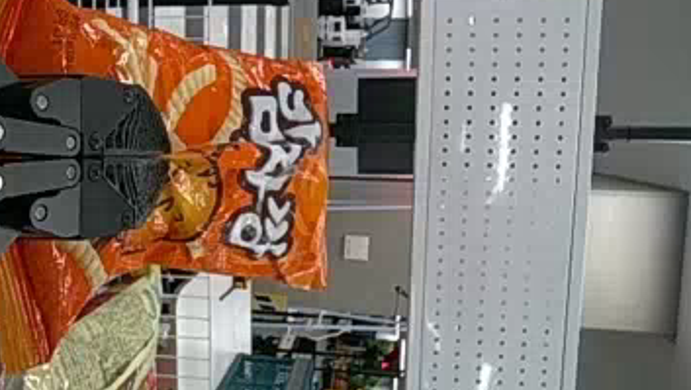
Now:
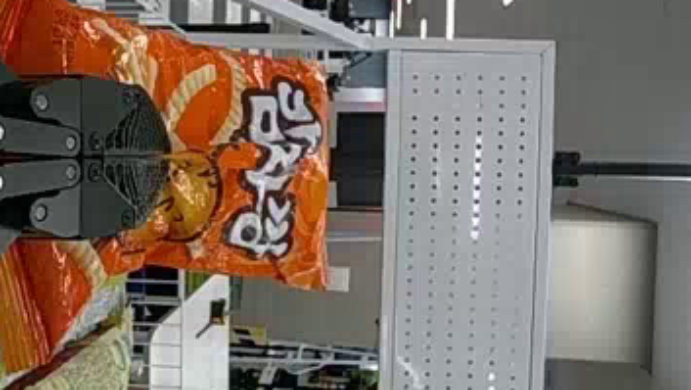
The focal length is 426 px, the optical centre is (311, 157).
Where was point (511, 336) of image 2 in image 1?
[546, 289]
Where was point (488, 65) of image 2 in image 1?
[528, 6]
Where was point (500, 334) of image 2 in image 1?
[534, 287]
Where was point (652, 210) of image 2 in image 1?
[683, 179]
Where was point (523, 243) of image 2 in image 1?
[561, 195]
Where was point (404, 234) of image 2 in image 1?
[436, 185]
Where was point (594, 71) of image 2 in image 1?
[625, 34]
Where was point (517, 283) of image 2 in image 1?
[554, 236]
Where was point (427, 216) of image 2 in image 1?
[460, 167]
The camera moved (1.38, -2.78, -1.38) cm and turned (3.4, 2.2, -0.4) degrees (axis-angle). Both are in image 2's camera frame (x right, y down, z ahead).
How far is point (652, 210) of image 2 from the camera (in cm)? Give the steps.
In image 1: (683, 179)
Lens distortion: small
Corrected for the turn = (683, 179) rotated by (-3.4, -2.2, 0.4) degrees = (657, 206)
Parallax in x = 657 - 652 = 5 px, too small to triangulate
Depth ~ 213.2 cm
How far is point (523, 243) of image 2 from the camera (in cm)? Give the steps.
In image 1: (561, 195)
Lens distortion: small
Corrected for the turn = (561, 195) rotated by (-3.4, -2.2, 0.4) degrees = (541, 221)
Parallax in y = 221 - 243 = -22 px
Pixels from centre = 221 - 157 = 64 px
Depth = (focal length * move down - pixels from centre * move ahead) / parallax = (426 * (-2.78) - 64 * (-1.38)) / (-22) = (-1184.28 - (-88.32)) / (-22) = -1095.96 / (-22) = 49.8 cm
